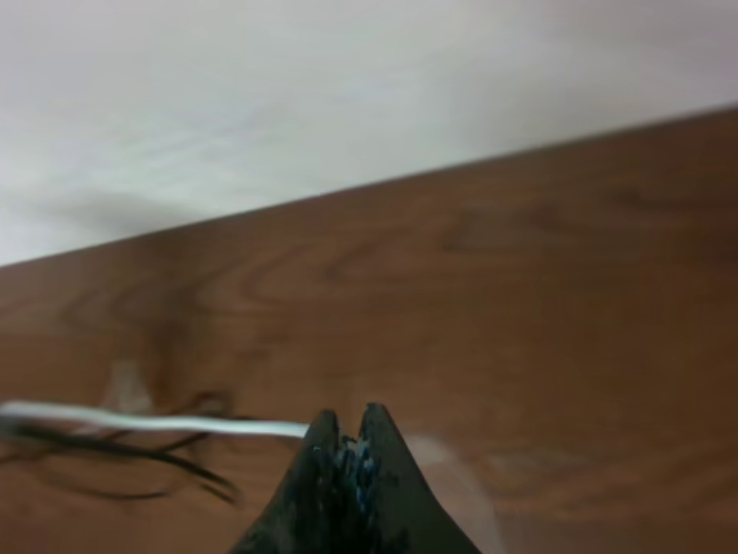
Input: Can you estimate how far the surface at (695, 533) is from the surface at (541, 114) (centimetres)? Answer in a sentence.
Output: Measured point to point, the surface at (541, 114) and the surface at (695, 533) are 37.2 centimetres apart.
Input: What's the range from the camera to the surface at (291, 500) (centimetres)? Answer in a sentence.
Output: The distance from the camera to the surface at (291, 500) is 6.2 centimetres.
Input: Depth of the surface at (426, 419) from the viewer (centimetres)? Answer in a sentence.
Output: The depth of the surface at (426, 419) is 46.9 centimetres.
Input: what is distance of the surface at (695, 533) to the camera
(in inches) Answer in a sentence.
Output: The camera is separated from the surface at (695, 533) by 14.9 inches.
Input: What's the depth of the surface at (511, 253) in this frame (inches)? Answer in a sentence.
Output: From the viewpoint of this photo, the surface at (511, 253) is 19.9 inches away.
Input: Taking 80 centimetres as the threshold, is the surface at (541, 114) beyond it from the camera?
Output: no
